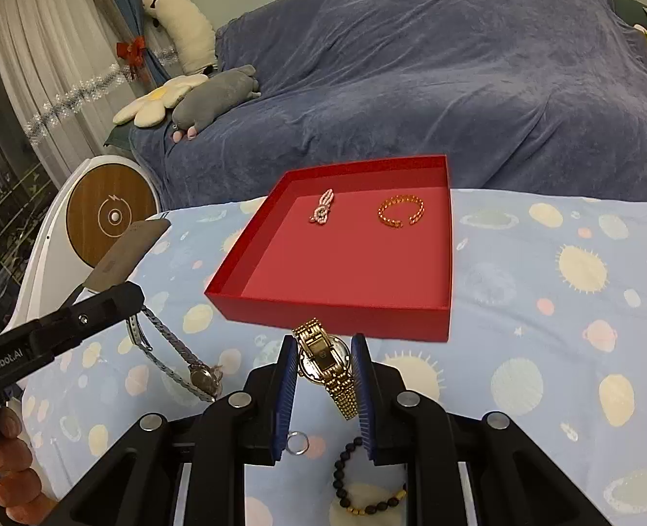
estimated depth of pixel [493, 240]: 11.4 in.
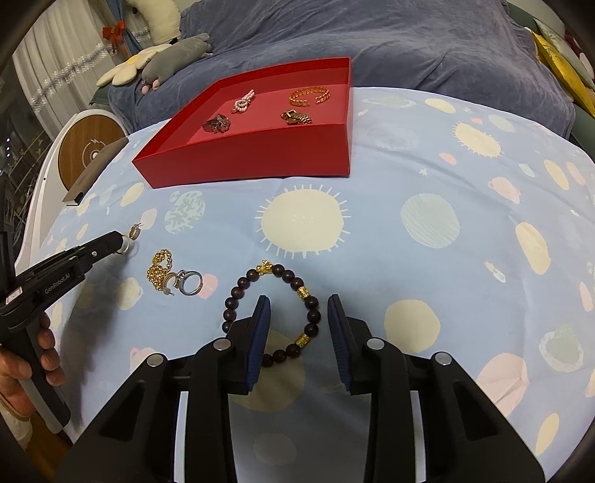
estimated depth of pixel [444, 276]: 4.8 in.
